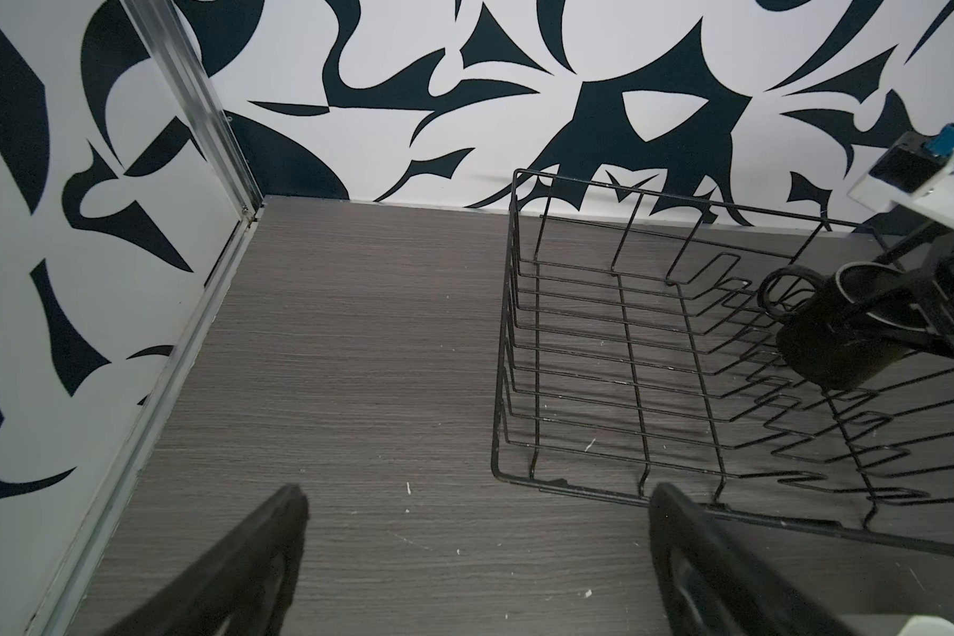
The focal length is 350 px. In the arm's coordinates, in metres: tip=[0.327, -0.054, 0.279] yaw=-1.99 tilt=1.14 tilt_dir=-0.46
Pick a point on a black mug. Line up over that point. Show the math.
Black mug: pixel (837, 345)
Spot straight below the gripper: (445, 574)
Offset right in the picture ≈ 0.351 m
Offset up in the picture ≈ 0.156 m
Picture right, in the arm's axes = (cos(yaw), sin(yaw)) = (cos(-1.99), sin(-1.99)) = (-0.407, -0.913)
Picture up, in the arm's axes = (-sin(yaw), cos(yaw)) = (0.913, -0.407)
Move = offset right × picture right + offset up × picture up = 0.351 × (-0.407, -0.913) + 0.156 × (0.913, -0.407) = (0.000, -0.384) m
New position = tip + move = (0.327, -0.054) + (0.000, -0.384) = (0.327, -0.438) m
Distance to move = √(0.000² + (-0.384)²) = 0.384 m
Lined up before the move (within 0.02 m)? 0.384 ≥ 0.02, so no
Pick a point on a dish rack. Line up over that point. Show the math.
Dish rack: pixel (649, 389)
Spot straight below the gripper: (445, 574)
Offset right in the picture ≈ 0.228 m
Offset up in the picture ≈ 0.164 m
Picture right, in the arm's axes = (cos(yaw), sin(yaw)) = (cos(-1.99), sin(-1.99)) = (-0.407, -0.913)
Picture up, in the arm's axes = (-sin(yaw), cos(yaw)) = (0.913, -0.407)
Move = offset right × picture right + offset up × picture up = 0.228 × (-0.407, -0.913) + 0.164 × (0.913, -0.407) = (0.057, -0.275) m
New position = tip + move = (0.327, -0.054) + (0.057, -0.275) = (0.384, -0.329) m
Distance to move = √(0.057² + (-0.275)²) = 0.281 m
Lined up before the move (within 0.02 m)? 0.281 ≥ 0.02, so no
